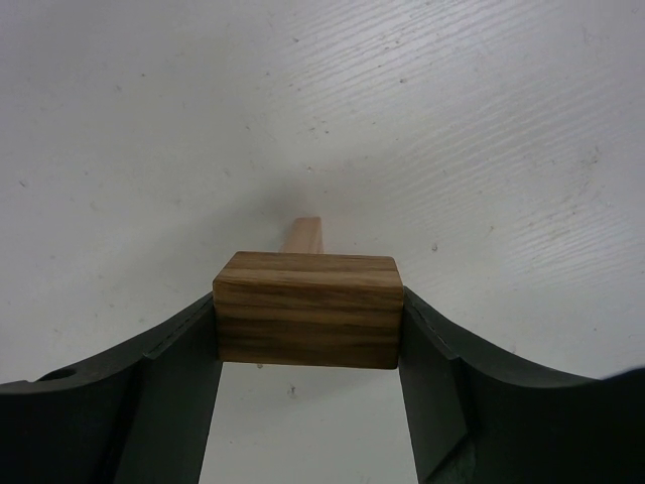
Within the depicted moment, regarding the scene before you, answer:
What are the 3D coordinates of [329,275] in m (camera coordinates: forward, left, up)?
(0.127, -0.001, -0.010)

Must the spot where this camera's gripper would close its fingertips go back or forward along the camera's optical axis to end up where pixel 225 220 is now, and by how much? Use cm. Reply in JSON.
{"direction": "forward", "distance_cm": 7.7}

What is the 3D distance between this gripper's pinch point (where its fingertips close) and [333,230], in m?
0.08

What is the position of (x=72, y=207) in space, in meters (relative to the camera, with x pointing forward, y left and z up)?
(0.228, 0.146, 0.022)

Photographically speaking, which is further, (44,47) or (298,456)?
(298,456)

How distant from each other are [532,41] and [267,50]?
0.427 ft

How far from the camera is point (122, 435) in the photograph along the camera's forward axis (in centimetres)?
7.1

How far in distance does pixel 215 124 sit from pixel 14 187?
0.12 meters

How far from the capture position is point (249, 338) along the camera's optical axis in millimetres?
128

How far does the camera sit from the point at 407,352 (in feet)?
0.39

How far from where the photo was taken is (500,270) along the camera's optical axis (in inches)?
8.91

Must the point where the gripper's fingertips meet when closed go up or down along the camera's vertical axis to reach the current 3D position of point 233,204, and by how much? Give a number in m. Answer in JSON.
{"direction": "up", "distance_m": 0.042}

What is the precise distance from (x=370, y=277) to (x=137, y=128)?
0.16 metres

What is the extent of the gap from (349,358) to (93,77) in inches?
7.71

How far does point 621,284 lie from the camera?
22.5 centimetres

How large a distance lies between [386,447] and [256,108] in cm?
22.9

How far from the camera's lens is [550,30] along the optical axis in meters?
0.19

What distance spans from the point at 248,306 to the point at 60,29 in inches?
7.32

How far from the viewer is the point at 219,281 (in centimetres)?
12.4

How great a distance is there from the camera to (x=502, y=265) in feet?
0.74

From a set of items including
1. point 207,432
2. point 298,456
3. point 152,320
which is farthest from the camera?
point 298,456

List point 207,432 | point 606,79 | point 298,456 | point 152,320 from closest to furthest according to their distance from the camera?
point 207,432, point 606,79, point 152,320, point 298,456

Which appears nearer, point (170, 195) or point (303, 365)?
point (303, 365)

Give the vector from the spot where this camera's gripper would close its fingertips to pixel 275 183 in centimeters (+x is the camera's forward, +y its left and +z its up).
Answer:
(6.9, 2.1, 5.3)

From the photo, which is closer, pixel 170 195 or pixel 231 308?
pixel 231 308

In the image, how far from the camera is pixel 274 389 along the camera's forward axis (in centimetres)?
25.7

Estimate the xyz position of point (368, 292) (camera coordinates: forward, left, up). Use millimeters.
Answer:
(122, -13, -15)
